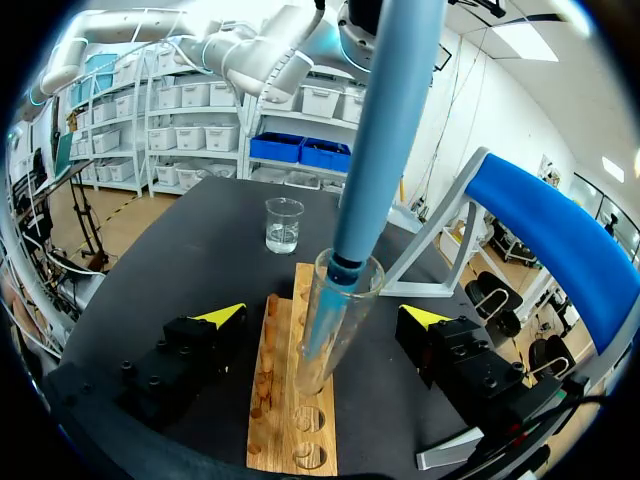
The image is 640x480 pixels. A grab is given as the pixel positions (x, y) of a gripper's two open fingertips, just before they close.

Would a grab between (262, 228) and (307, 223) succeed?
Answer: Yes

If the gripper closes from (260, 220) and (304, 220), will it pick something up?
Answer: Yes

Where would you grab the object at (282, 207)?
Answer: [[258, 218], [307, 224]]

